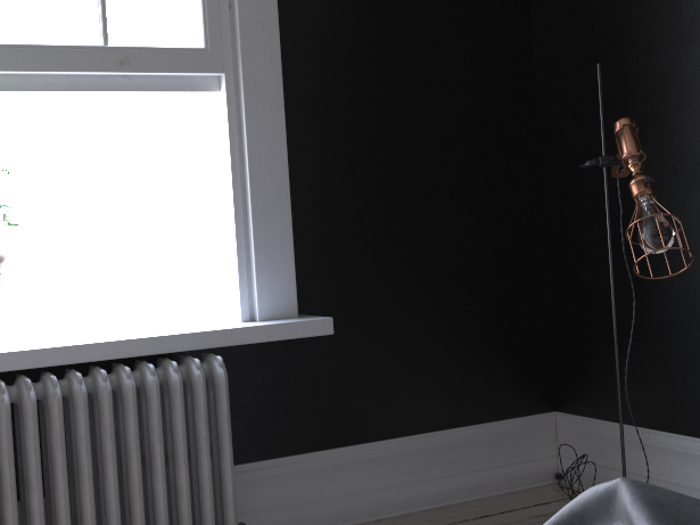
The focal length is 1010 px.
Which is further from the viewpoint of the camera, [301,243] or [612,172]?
[301,243]

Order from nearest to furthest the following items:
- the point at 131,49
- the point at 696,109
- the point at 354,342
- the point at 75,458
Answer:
1. the point at 75,458
2. the point at 131,49
3. the point at 696,109
4. the point at 354,342

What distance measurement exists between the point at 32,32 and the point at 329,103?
4.23ft

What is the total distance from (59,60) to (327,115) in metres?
1.18

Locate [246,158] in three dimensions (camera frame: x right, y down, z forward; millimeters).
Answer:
(-412, -411, 3985)

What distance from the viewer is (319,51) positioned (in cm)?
429

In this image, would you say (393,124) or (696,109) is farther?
(393,124)

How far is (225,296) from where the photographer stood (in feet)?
14.3

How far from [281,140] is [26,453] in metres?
1.57

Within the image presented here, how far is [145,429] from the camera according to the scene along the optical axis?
11.9 feet

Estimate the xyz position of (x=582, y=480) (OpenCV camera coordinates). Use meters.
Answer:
(1.06, 0.99, 4.70)

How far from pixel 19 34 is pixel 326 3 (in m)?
1.34

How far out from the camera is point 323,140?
430 cm

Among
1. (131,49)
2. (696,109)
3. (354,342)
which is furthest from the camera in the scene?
(354,342)

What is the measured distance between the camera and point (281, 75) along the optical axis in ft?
13.3

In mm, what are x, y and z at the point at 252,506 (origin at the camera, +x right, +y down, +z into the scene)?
(-400, 992, 4101)

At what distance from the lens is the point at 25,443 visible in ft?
10.9

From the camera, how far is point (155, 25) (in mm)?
3853

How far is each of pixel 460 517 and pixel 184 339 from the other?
149cm

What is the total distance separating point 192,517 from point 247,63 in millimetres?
1774

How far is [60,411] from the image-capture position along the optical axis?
3369mm

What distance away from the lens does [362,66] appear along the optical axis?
4.40 metres

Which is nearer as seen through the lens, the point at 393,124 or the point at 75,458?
the point at 75,458
